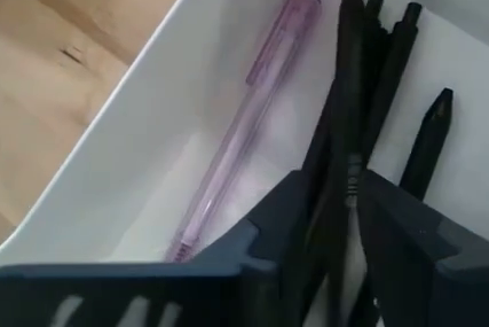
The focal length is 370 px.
The side-to-side move that centers the gripper on the translucent pink pen is 12 millimeters to the left.
Along where the gripper points, the separation between its tips and the translucent pink pen is 57 millimeters.
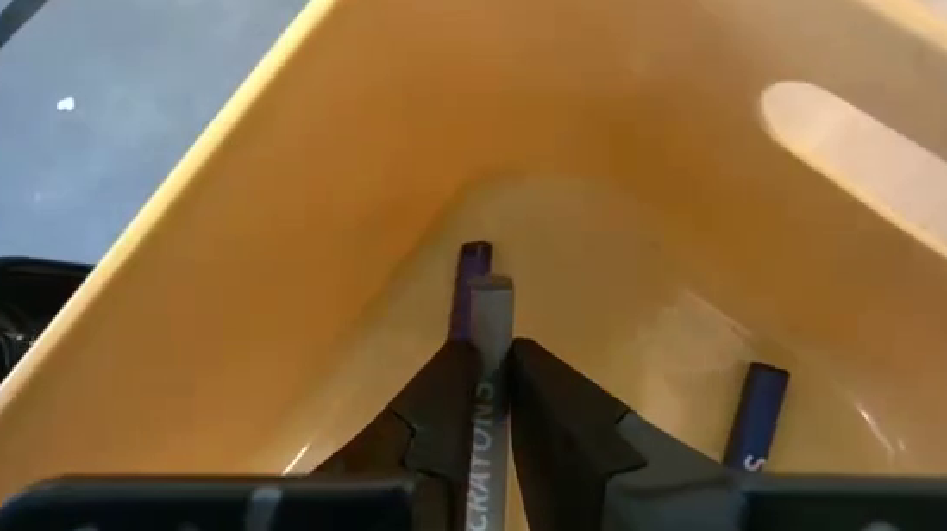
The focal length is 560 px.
The side-to-side move that centers the gripper on the blue crayon near 766,378 is 60 millimeters to the right.
Along where the gripper points, the separation between its tips and the blue crayon near 766,378 is 10 millimeters.
